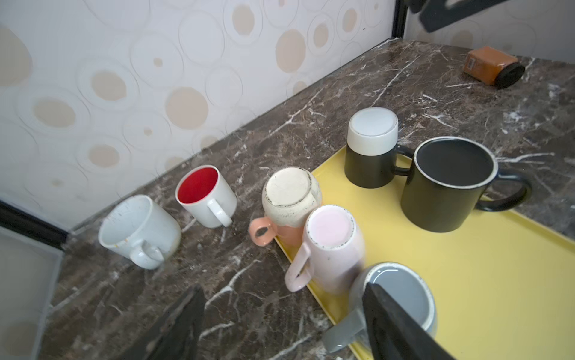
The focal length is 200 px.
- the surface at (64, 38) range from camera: 36.7 cm.
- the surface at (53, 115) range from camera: 41.0 cm.
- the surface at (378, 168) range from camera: 31.9 cm.
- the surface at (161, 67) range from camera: 46.2 cm.
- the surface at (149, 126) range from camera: 50.9 cm.
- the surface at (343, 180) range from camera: 37.3 cm.
